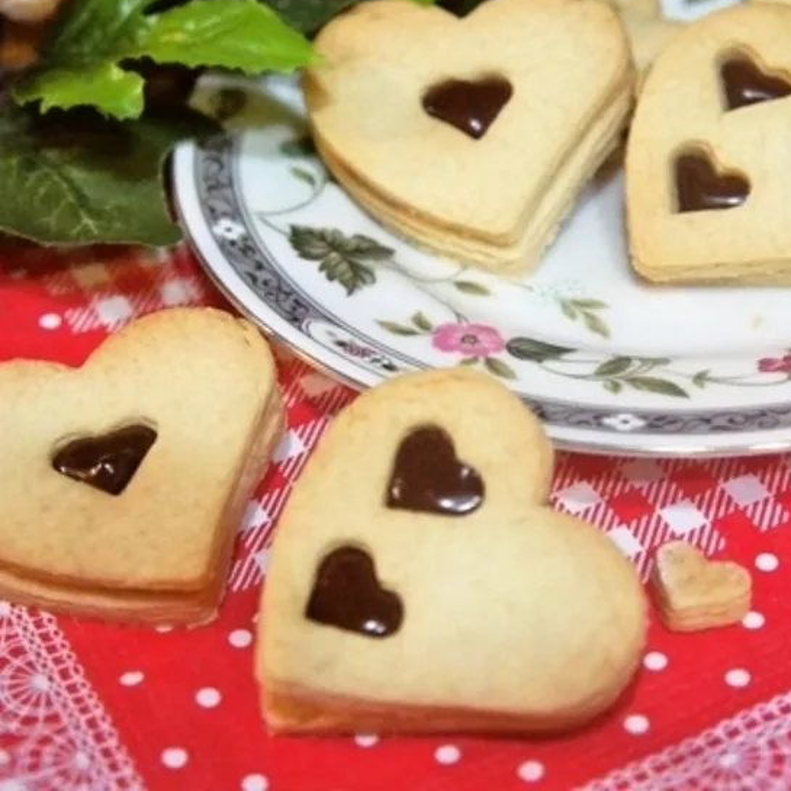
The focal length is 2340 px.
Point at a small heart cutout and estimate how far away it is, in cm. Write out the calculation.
Position in the image: (106, 457)
Edge pixels: (55, 470), (154, 443)
Size in pixels = sqrt((154 - 55)**2 + (470 - 443)**2) = 103 px
Physical size ~ 1.6 cm
Depth = focal length * physical size / size in pixels = 2340 * 1.6 / 103 = 36.3 cm
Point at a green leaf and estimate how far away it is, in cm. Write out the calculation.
Position in the image: (151, 37)
Edge pixels: (15, 89), (267, 10)
Size in pixels = sqrt((267 - 15)**2 + (89 - 10)**2) = 264 px
Physical size ~ 4.8 cm
Depth = focal length * physical size / size in pixels = 2340 * 4.8 / 264 = 42.5 cm
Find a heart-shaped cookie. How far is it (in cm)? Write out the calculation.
Position in the image: (440, 575)
Edge pixels: (292, 494), (629, 677)
Size in pixels = sqrt((629 - 292)**2 + (677 - 494)**2) = 383 px
Physical size ~ 5.6 cm
Depth = focal length * physical size / size in pixels = 2340 * 5.6 / 383 = 34.2 cm
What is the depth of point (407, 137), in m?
0.425
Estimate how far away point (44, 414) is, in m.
0.373
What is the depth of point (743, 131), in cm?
41.8
